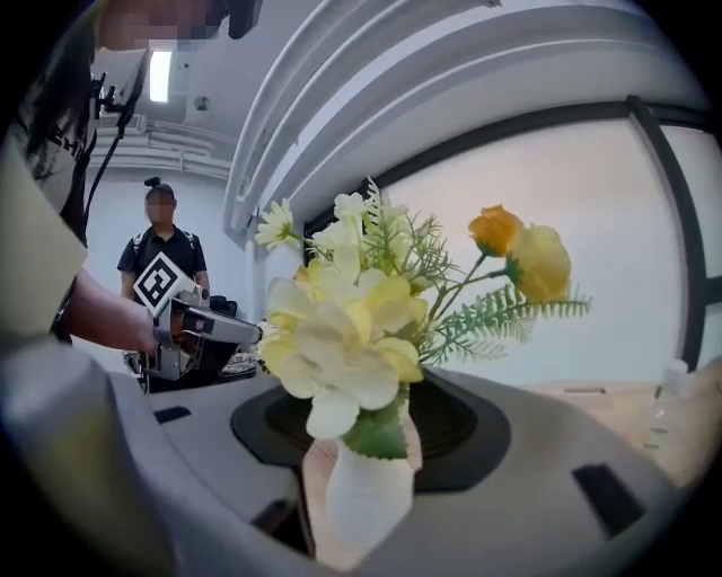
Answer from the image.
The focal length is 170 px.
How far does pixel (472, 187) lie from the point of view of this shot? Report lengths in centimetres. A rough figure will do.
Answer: About 66 centimetres.
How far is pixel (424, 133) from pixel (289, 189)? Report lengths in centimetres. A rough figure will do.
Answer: Just about 116 centimetres.
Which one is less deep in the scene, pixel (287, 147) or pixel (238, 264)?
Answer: Pixel (287, 147) is in front.
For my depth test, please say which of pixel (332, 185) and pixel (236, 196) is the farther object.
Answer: Farther: pixel (236, 196)
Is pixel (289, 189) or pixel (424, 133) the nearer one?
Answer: Pixel (424, 133) is closer to the camera.
